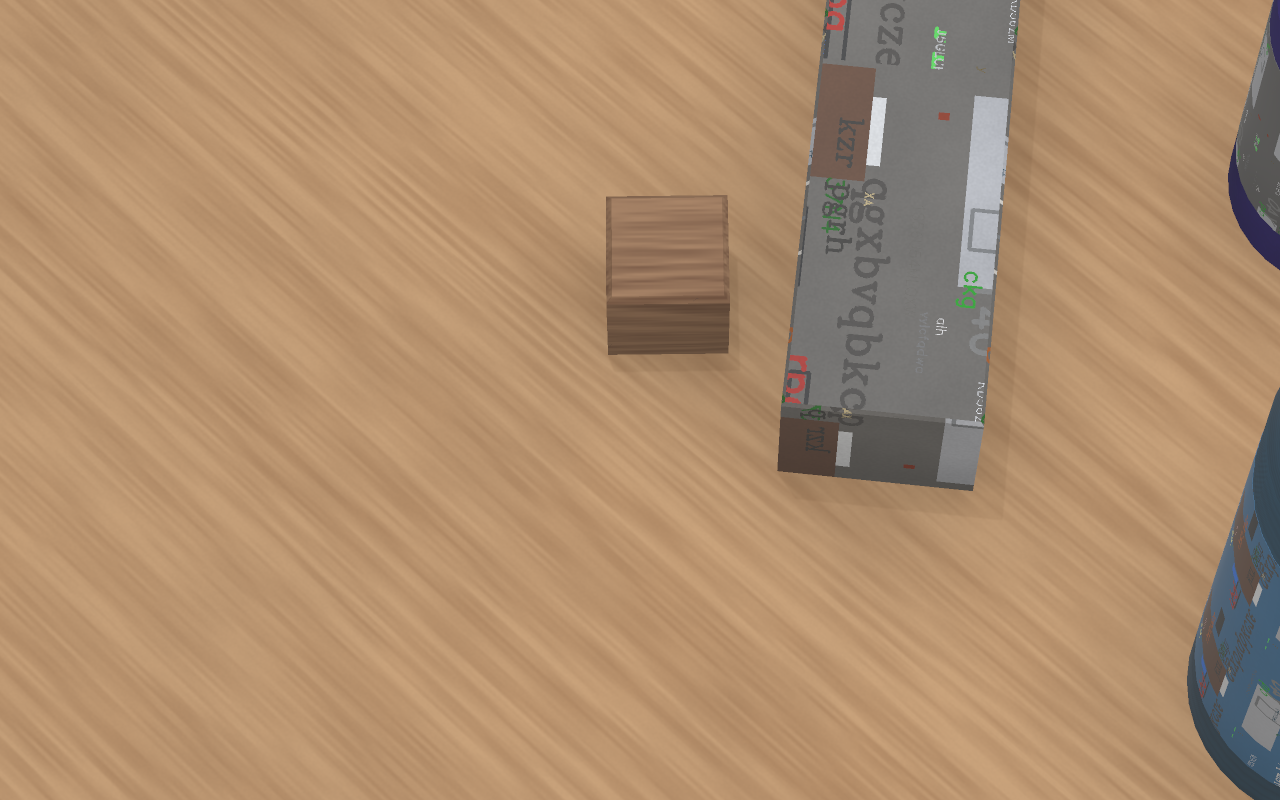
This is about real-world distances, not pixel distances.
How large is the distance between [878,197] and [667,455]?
0.080m

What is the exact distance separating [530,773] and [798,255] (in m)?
0.137

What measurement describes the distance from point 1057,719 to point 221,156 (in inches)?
9.93

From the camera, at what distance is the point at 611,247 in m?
0.883

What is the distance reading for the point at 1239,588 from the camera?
78.9 cm

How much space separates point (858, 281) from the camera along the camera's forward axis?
86.9 centimetres

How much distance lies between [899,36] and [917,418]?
0.336ft

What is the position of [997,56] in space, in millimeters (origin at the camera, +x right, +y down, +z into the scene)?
(86, -83, 896)

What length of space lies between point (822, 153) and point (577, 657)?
0.438ft

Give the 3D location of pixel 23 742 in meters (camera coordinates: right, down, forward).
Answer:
(-0.143, 0.079, 0.860)

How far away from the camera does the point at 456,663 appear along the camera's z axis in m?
0.868

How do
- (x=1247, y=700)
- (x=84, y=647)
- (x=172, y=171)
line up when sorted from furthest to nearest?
(x=172, y=171) → (x=84, y=647) → (x=1247, y=700)

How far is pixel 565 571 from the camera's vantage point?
87.8 cm

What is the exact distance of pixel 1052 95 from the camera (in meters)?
0.934

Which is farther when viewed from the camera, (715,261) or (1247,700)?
(715,261)

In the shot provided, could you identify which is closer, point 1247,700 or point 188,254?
point 1247,700

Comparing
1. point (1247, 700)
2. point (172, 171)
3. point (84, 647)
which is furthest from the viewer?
point (172, 171)

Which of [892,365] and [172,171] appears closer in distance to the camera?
[892,365]

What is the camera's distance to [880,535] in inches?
34.70

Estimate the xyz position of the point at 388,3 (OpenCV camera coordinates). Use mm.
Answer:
(-64, -101, 948)

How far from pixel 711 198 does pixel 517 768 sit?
145mm

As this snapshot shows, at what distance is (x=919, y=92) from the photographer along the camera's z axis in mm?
892

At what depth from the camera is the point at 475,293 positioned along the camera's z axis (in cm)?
91.1
